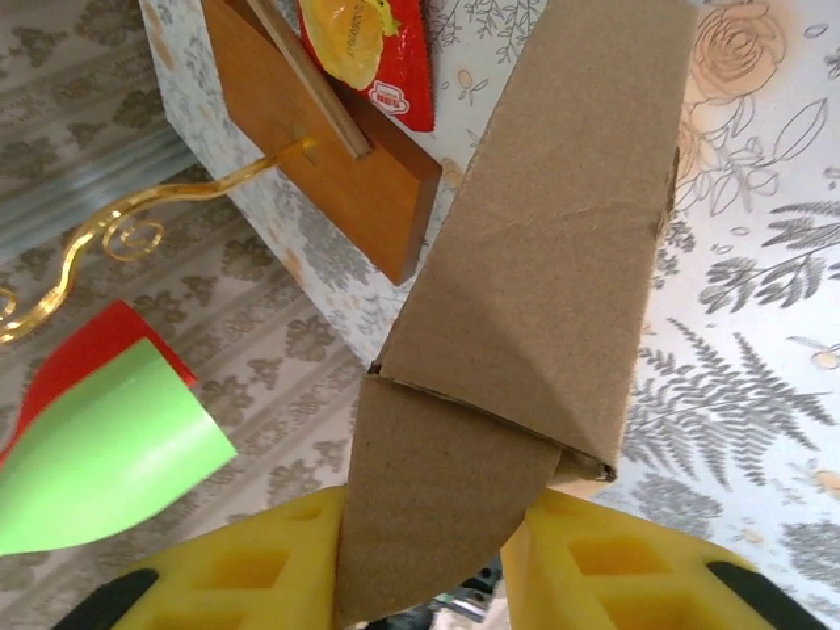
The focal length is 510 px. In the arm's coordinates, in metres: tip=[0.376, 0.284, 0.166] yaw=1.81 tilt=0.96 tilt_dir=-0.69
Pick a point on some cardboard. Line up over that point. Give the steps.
Cardboard: at (500, 374)
Where the gripper would land: (806, 155)
Error right in the picture ≈ -0.003 m
Error up in the picture ≈ 0.026 m, after correcting for the viewing angle (in raw pixels, the point is below the landing spot)
Picture right, in the arm's axes = (cos(yaw), sin(yaw)) = (cos(1.81), sin(1.81)) = (-0.237, 0.972)
Picture up, in the arm's axes = (-sin(yaw), cos(yaw)) = (-0.972, -0.237)
Move = error right · picture right + error up · picture up = -0.003 · (-0.237, 0.972) + 0.026 · (-0.972, -0.237) = (-0.025, -0.009) m
Target = tip + move = (0.376, 0.284) + (-0.025, -0.009) = (0.351, 0.275) m
Distance to move = √((-0.025)² + (-0.009)²) = 0.027 m
Lined up before the move (within 0.02 m)? 0.027 ≥ 0.02, so no
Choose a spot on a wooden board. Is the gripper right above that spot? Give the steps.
Wooden board: at (377, 196)
Where the gripper would land: (806, 155)
Error right in the picture ≈ -0.185 m
Error up in the picture ≈ -0.121 m
Picture right, in the arm's axes = (cos(yaw), sin(yaw)) = (cos(1.81), sin(1.81)) = (-0.237, 0.972)
Picture up, in the arm's axes = (-sin(yaw), cos(yaw)) = (-0.972, -0.237)
Move = error right · picture right + error up · picture up = -0.185 · (-0.237, 0.972) + (-0.121) · (-0.972, -0.237) = (0.161, -0.151) m
Target = tip + move = (0.376, 0.284) + (0.161, -0.151) = (0.537, 0.133) m
Distance to move = √(0.161² + (-0.151)²) = 0.221 m
Lined up (within 0.02 m)? 0.221 ≥ 0.02, so no
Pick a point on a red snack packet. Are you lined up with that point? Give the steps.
Red snack packet: at (365, 42)
Where the gripper would land: (806, 155)
Error right in the picture ≈ -0.186 m
Error up in the picture ≈ -0.027 m, after correcting for the viewing angle (in raw pixels, the point is above the landing spot)
Picture right, in the arm's axes = (cos(yaw), sin(yaw)) = (cos(1.81), sin(1.81)) = (-0.237, 0.972)
Picture up, in the arm's axes = (-sin(yaw), cos(yaw)) = (-0.972, -0.237)
Move = error right · picture right + error up · picture up = -0.186 · (-0.237, 0.972) + (-0.027) · (-0.972, -0.237) = (0.070, -0.174) m
Target = tip + move = (0.376, 0.284) + (0.070, -0.174) = (0.446, 0.110) m
Distance to move = √(0.070² + (-0.174)²) = 0.188 m
Lined up (within 0.02 m)? 0.188 ≥ 0.02, so no
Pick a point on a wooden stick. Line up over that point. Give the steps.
Wooden stick: at (284, 32)
Where the gripper would land: (806, 155)
Error right in the picture ≈ -0.250 m
Error up in the picture ≈ -0.041 m, after correcting for the viewing angle (in raw pixels, the point is above the landing spot)
Picture right, in the arm's axes = (cos(yaw), sin(yaw)) = (cos(1.81), sin(1.81)) = (-0.237, 0.972)
Picture up, in the arm's axes = (-sin(yaw), cos(yaw)) = (-0.972, -0.237)
Move = error right · picture right + error up · picture up = -0.250 · (-0.237, 0.972) + (-0.041) · (-0.972, -0.237) = (0.099, -0.233) m
Target = tip + move = (0.376, 0.284) + (0.099, -0.233) = (0.475, 0.051) m
Distance to move = √(0.099² + (-0.233)²) = 0.253 m
Lined up before the move (within 0.02 m)? 0.253 ≥ 0.02, so no
